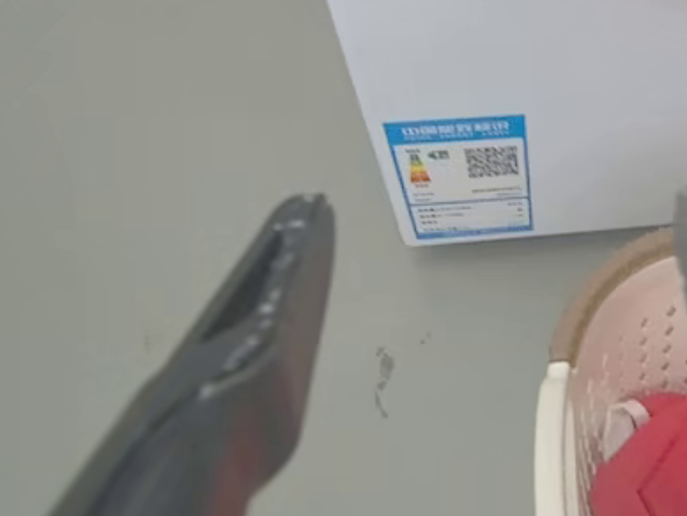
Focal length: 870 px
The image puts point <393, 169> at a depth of 0.465 m.
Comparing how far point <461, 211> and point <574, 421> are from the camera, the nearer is point <574, 421>.
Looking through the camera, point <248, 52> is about 0.714 m away.
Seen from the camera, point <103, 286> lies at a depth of 0.624 m.
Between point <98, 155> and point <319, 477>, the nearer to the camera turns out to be point <319, 477>.
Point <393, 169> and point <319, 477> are 0.178 m apart.
